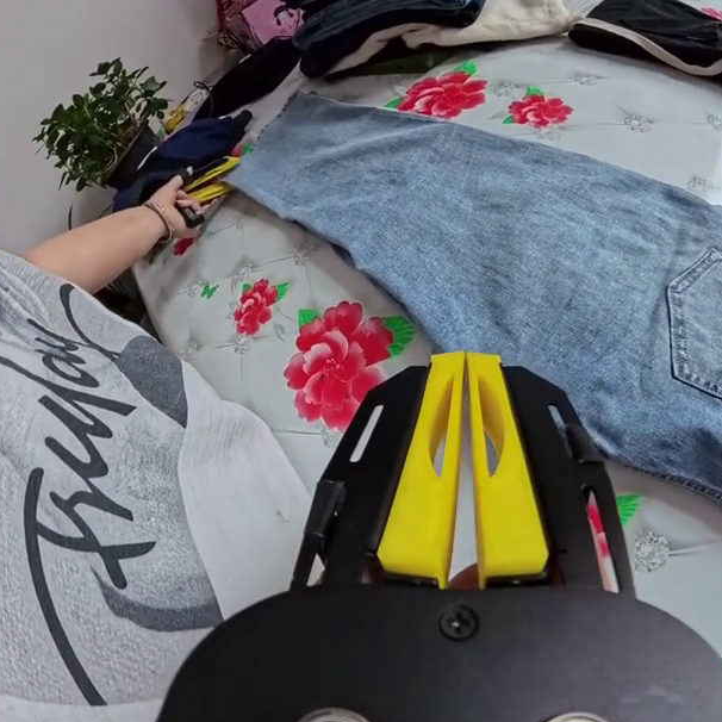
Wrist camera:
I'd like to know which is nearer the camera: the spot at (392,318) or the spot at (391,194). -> spot at (392,318)
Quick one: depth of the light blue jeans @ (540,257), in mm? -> 329
